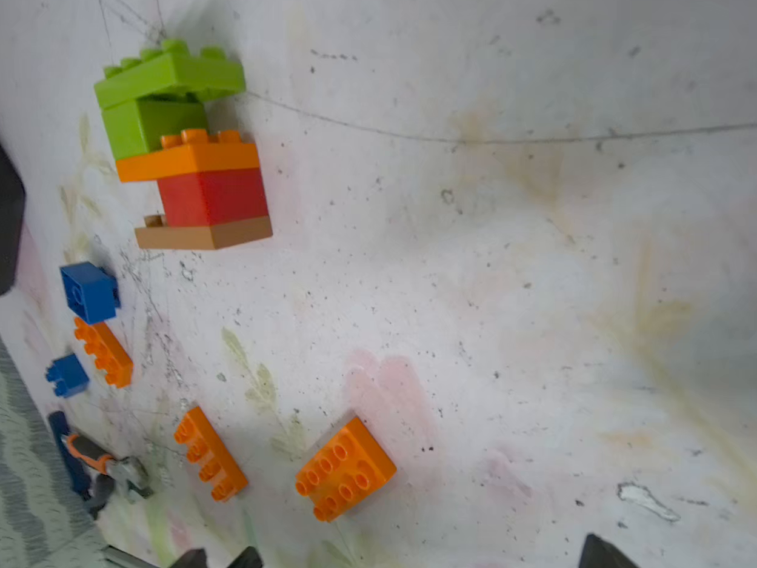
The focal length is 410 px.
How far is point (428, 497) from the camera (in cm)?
19.3
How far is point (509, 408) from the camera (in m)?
0.15
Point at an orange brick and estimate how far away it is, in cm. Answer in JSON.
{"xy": [348, 470], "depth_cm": 20.3}
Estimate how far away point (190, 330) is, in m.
0.27
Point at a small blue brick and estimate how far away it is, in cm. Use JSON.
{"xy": [90, 288], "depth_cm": 28.9}
